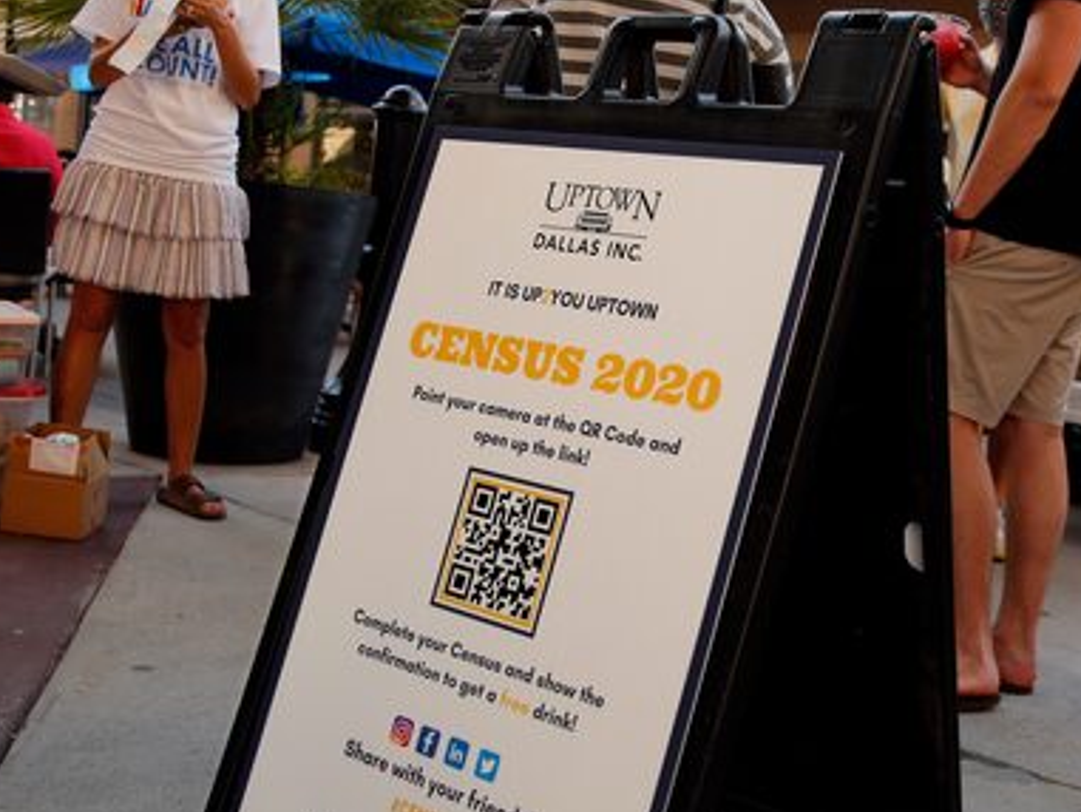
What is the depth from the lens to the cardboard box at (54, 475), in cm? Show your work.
Opposite edges: (52, 425), (52, 540)
Physical size across the line of sight ~ 30.2 cm
Apparent size = 540 - 425 = 115 px
Focal length ~ 1690 px
Distance from the camera = focal length * physical size / apparent size = 1690 * 30.2 / 115 = 443.8 cm
